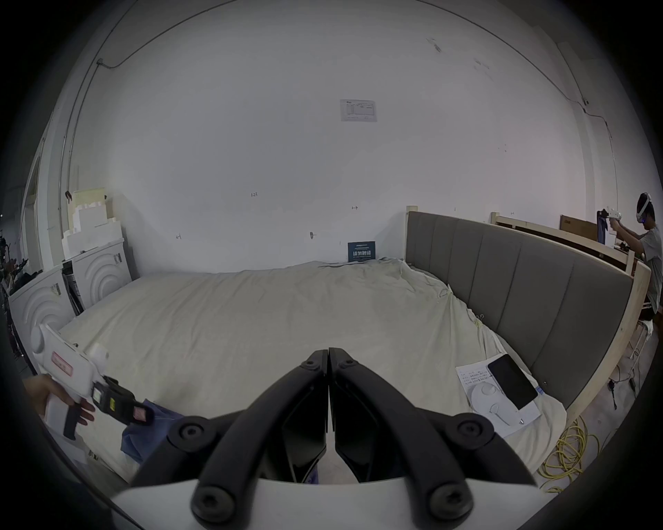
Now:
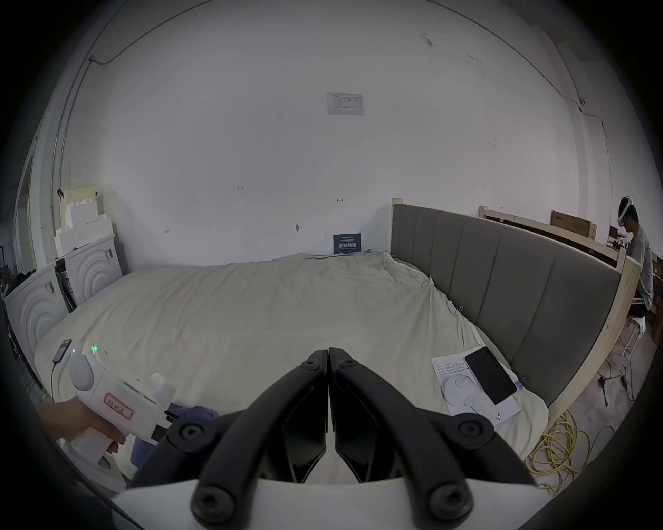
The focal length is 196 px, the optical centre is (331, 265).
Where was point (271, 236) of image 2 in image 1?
[285, 243]
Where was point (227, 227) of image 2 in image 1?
[240, 234]
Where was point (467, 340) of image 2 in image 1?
[489, 348]
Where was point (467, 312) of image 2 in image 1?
[488, 320]
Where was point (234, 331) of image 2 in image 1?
[252, 341]
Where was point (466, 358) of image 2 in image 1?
[489, 366]
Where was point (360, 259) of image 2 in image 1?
[375, 267]
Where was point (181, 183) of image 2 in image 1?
[192, 189]
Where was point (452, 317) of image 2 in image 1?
[473, 325]
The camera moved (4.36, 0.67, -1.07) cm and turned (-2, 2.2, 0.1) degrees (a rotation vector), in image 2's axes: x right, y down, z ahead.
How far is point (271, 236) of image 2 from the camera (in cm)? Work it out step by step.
Same point in image 1: (285, 243)
Lens distortion: small
Without the rotation = (285, 243) rotated by (2, -2.2, -0.1) degrees = (277, 236)
Disparity in x = 277 − 271 = 6 px, too small to triangulate
Depth ≈ 120.2 cm
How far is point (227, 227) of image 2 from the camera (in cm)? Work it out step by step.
Same point in image 1: (240, 234)
Lens distortion: too large to triangulate
Depth ≈ 114.8 cm
